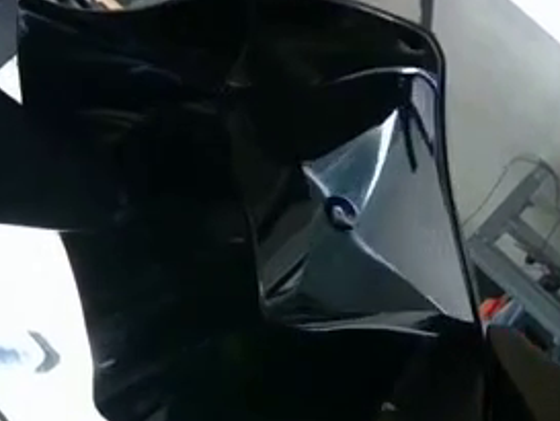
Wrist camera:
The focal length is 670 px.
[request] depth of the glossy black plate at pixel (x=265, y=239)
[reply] It's about 122 millimeters away.
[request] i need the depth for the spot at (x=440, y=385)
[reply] It's about 77 millimeters away.
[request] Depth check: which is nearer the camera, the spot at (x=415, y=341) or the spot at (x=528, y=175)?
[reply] I'd say the spot at (x=415, y=341).
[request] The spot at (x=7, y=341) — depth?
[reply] I'd say 3032 millimeters.
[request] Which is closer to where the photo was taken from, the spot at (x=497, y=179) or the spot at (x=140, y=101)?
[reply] The spot at (x=140, y=101), it seems.
